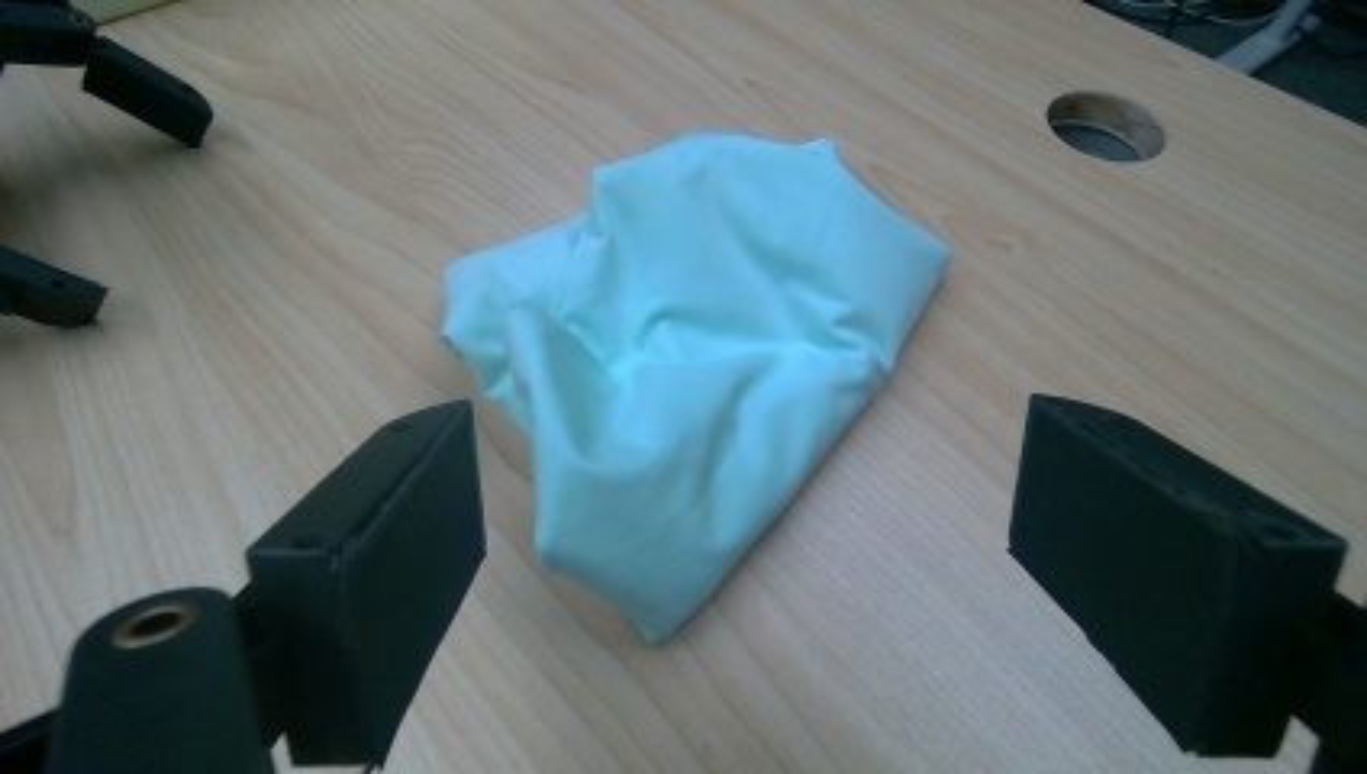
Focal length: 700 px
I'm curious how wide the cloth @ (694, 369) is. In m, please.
0.115 metres
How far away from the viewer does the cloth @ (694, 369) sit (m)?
0.197 metres
